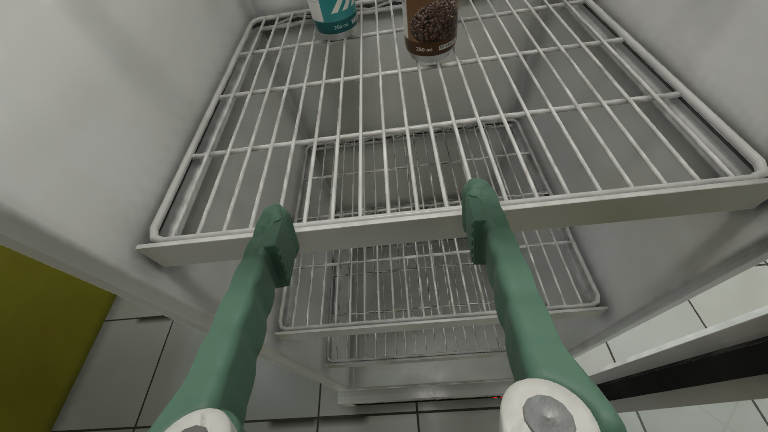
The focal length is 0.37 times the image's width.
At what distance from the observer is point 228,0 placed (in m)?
0.388

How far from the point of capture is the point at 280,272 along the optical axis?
14.8 centimetres

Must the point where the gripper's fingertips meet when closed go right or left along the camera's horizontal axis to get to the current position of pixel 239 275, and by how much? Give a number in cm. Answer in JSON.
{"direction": "left", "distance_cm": 5.5}

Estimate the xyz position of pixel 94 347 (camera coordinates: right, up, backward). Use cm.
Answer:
(-105.1, -47.7, -110.8)

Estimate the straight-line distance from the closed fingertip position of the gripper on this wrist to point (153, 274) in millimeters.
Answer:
187

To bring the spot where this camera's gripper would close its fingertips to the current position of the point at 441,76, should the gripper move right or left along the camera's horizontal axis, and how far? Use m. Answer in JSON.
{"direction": "right", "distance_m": 0.060}

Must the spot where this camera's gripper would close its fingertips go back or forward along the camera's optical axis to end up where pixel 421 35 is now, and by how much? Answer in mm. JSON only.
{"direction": "forward", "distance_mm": 111}

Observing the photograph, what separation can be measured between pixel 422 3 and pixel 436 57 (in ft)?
0.168

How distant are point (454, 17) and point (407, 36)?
1.81 inches

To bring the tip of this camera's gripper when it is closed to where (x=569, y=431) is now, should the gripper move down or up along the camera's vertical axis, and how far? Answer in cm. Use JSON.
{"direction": "down", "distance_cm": 4.0}

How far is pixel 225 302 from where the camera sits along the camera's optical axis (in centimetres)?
11.1

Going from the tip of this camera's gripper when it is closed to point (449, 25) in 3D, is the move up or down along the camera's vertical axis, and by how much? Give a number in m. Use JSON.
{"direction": "up", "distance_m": 0.178}

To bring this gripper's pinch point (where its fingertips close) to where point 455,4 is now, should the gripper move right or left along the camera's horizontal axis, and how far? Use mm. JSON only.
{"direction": "right", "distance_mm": 68}

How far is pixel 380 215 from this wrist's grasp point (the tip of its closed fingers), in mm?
34

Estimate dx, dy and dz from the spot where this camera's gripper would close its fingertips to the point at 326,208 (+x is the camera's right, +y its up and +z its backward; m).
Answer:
(-0.137, 0.020, -0.573)

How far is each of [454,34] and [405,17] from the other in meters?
0.050

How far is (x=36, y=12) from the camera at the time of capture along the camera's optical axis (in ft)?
0.572

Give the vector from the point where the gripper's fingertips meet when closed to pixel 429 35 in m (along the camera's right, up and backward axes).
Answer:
(0.046, 0.170, -0.109)

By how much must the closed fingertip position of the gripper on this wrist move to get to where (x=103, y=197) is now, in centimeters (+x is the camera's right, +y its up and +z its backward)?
(-18.1, 1.3, -2.5)

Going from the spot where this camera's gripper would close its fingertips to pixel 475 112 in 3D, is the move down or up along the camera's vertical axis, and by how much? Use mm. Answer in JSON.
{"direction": "up", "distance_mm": 89}
